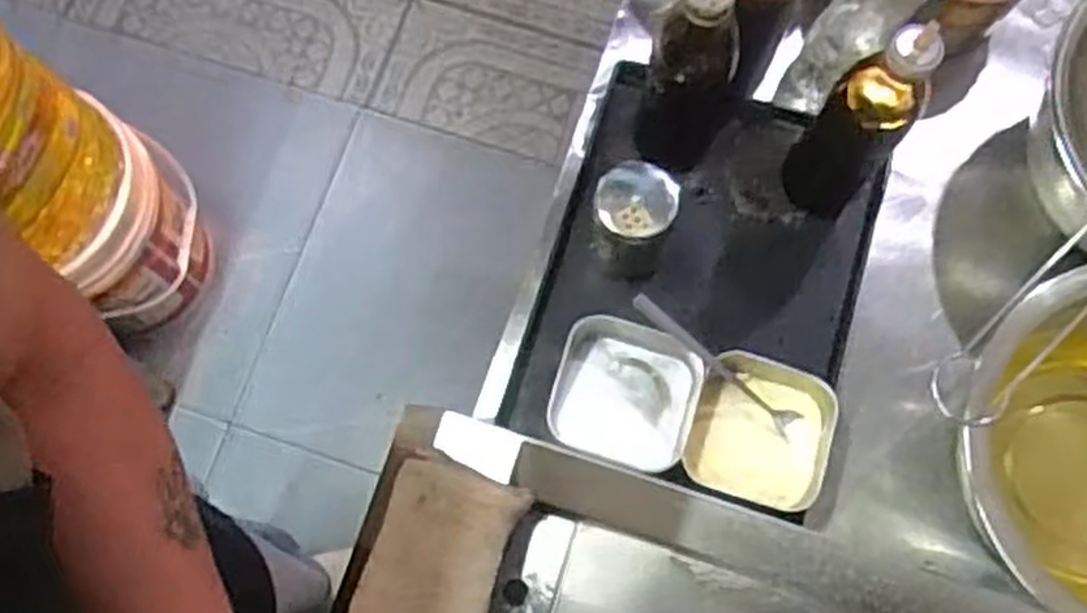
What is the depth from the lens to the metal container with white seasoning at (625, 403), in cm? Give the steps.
Opposite edges: (557, 371), (694, 414)
True size parallel to the image plane ≈ 11.5 cm
Apparent size = √((694 - 557)² + (414 - 371)²) = 144 px
Focal length ≈ 940 px
Depth = focal length · true size / apparent size = 940 · 11.5 / 144 = 75.1 cm
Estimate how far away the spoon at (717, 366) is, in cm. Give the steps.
Opposite edges: (631, 303), (789, 425)
True size parallel to the image plane ≈ 15.7 cm
Apparent size = √((789 - 631)² + (425 - 303)²) = 200 px
Depth = focal length · true size / apparent size = 940 · 15.7 / 200 = 73.8 cm
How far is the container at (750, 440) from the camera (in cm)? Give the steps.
Opposite edges: (783, 363), (742, 500)
True size parallel to the image plane ≈ 11.3 cm
Apparent size = √((783 - 742)² + (500 - 363)²) = 143 px
Depth = focal length · true size / apparent size = 940 · 11.3 / 143 = 74.3 cm
